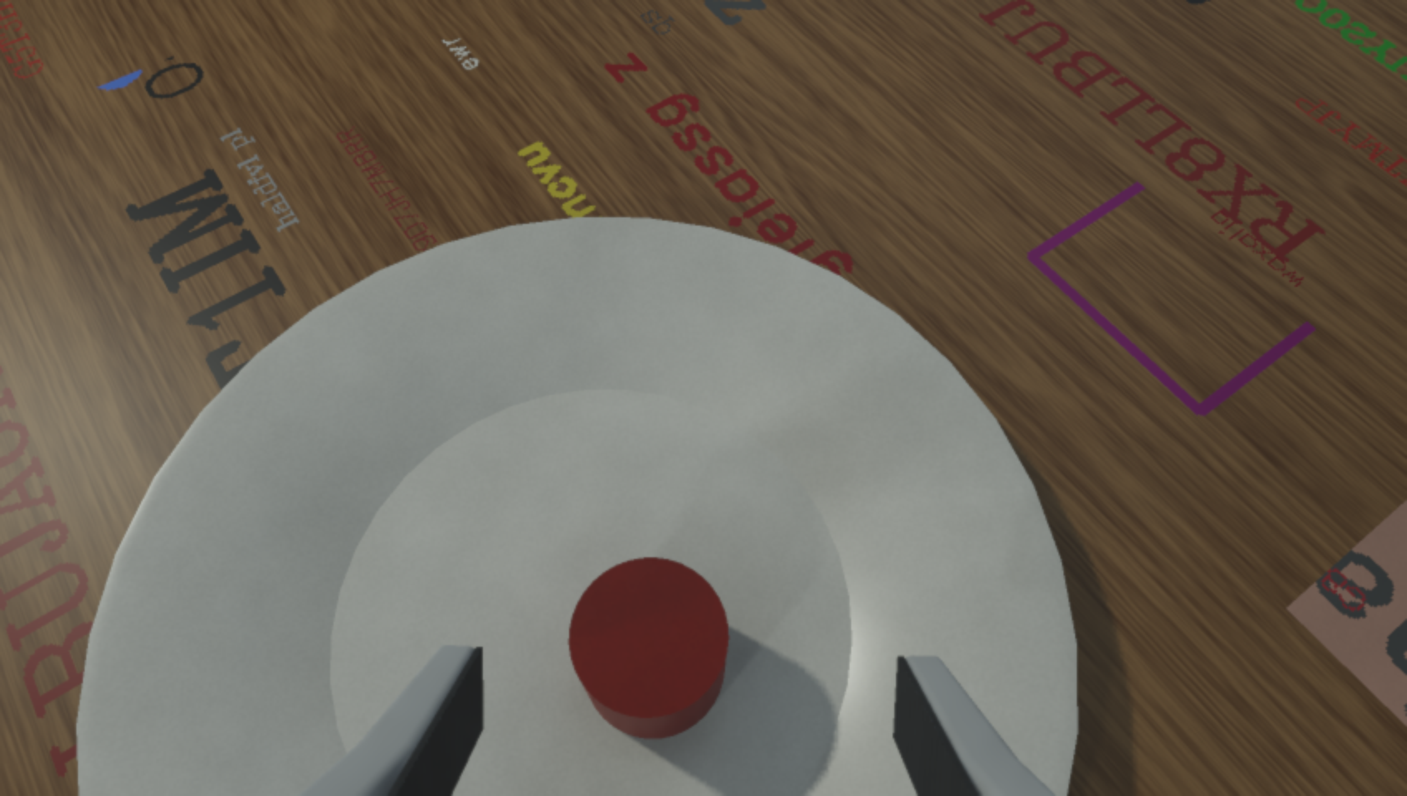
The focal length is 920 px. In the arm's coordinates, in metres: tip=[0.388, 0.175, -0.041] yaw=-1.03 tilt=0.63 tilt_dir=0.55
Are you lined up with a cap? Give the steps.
Cap: at (649, 645)
Spot straight below the gripper: (690, 737)
Gap right in the picture: about -0.007 m
Gap up in the picture: about 0.011 m
Picture right, in the arm's axes = (cos(yaw), sin(yaw)) = (cos(-1.03), sin(-1.03)) = (0.515, -0.857)
Picture up, in the arm's axes = (-sin(yaw), cos(yaw)) = (0.857, 0.515)
Move = gap right * picture right + gap up * picture up = -0.007 * (0.515, -0.857) + 0.011 * (0.857, 0.515) = (0.006, 0.012) m
Goal = tip + move = (0.388, 0.175) + (0.006, 0.012) = (0.394, 0.187) m
Distance to move = sqrt(0.006^2 + 0.012^2) = 0.013 m
Lined up (within 0.02 m)? 0.013 < 0.02, so yes
